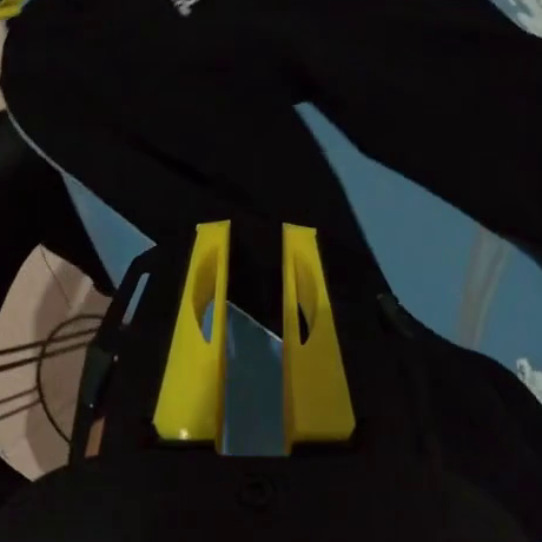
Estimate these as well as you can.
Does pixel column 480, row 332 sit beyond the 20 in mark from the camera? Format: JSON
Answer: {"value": false}
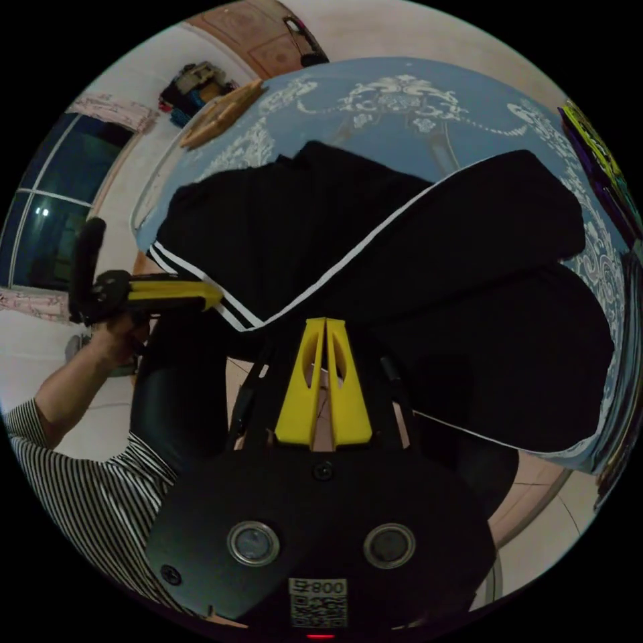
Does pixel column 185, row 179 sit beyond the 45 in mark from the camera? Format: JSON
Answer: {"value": false}
